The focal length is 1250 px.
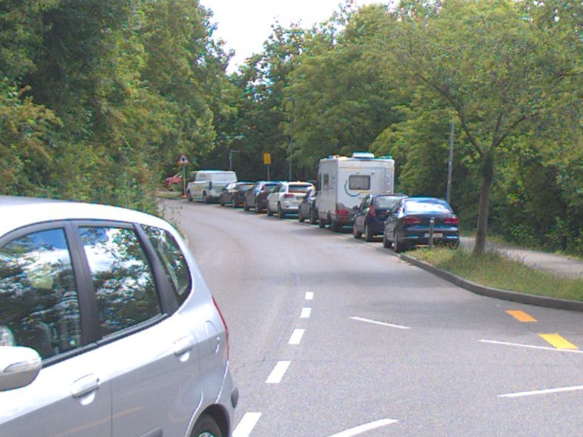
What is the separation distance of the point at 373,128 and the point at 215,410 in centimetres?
6592

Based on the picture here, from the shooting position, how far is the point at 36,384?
425 cm

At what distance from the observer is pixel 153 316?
608 cm

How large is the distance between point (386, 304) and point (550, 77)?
450 centimetres

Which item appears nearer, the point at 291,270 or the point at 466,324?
the point at 466,324

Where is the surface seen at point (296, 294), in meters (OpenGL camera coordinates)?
(0.09, -1.18, -20.56)

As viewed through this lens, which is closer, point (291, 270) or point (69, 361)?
point (69, 361)

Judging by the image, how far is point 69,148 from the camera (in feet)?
78.7

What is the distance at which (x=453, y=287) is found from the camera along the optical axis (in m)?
22.1

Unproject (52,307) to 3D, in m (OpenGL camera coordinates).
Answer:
(-0.96, -0.34, -5.28)

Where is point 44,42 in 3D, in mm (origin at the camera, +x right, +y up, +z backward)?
(-4078, 2814, -21688)

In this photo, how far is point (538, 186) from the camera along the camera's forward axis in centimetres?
3983

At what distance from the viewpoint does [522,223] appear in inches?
1767

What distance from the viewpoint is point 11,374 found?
4106mm

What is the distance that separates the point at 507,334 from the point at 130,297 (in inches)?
370

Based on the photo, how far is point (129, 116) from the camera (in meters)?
28.0

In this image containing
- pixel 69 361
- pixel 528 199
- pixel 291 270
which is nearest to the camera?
pixel 69 361

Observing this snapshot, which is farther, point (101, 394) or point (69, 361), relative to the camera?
point (101, 394)

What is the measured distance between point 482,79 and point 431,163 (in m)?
32.3

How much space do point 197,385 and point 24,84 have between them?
57.9 ft

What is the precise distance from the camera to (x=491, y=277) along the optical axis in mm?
21281

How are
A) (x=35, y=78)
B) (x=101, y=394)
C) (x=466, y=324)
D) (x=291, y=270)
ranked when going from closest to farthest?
(x=101, y=394) < (x=466, y=324) < (x=35, y=78) < (x=291, y=270)

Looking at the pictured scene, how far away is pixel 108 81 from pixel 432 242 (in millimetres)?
11824
